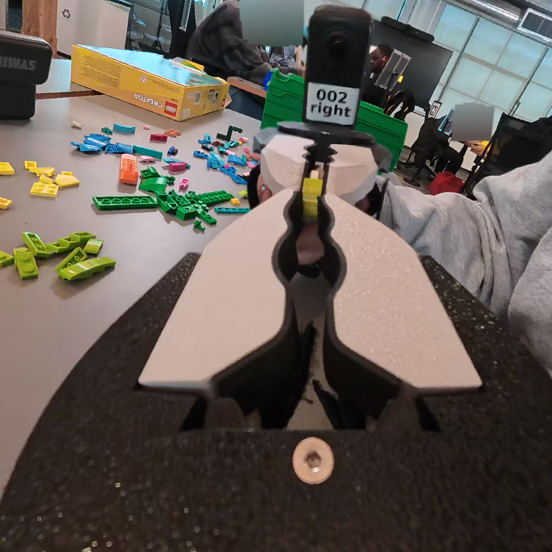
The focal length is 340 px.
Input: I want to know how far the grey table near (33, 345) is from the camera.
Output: Approximately 18 cm.
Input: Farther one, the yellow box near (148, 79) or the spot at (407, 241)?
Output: The yellow box near (148, 79) is more distant.
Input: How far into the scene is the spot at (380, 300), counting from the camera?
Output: 8 cm.
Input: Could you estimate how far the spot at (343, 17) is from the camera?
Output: Looks like 20 cm.
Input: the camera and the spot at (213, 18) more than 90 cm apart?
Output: yes
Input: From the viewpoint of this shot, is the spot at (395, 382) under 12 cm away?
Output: yes
